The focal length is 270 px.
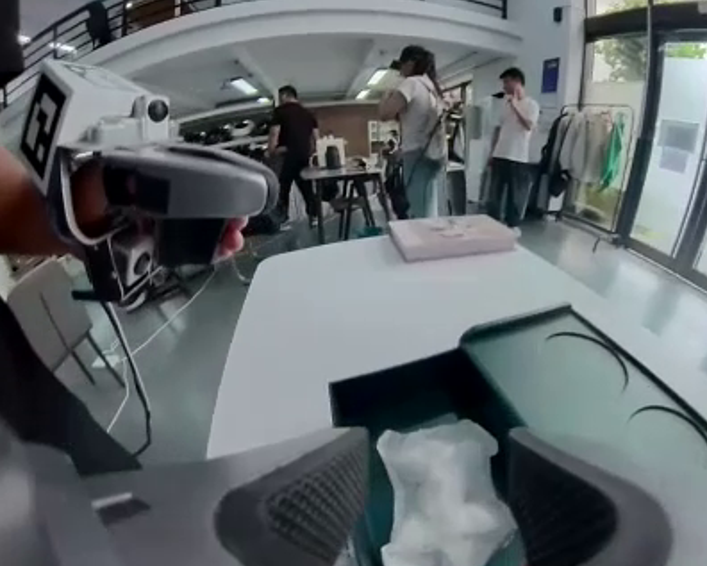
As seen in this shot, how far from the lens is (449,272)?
486mm

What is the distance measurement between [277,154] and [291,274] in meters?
1.78

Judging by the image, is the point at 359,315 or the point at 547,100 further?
the point at 547,100

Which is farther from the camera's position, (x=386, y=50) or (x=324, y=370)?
(x=386, y=50)

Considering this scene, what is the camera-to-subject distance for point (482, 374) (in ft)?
0.63

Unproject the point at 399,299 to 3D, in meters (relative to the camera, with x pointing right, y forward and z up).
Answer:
(0.072, 0.430, -0.026)

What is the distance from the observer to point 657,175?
1515 millimetres

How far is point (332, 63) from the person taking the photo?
462.4cm

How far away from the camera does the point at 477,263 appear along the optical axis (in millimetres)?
505

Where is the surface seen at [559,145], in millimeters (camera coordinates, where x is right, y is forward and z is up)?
(2219, 2275, 1644)

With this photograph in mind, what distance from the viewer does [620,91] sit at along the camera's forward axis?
1657 mm

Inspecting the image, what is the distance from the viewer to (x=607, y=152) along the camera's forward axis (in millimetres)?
1723

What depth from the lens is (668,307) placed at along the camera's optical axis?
3.846 feet

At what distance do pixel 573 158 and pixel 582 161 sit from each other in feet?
0.37

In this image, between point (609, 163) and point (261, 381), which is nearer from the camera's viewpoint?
point (261, 381)

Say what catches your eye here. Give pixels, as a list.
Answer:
- wad (431, 495)

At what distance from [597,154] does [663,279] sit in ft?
4.82

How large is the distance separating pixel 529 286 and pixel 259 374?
0.45 m
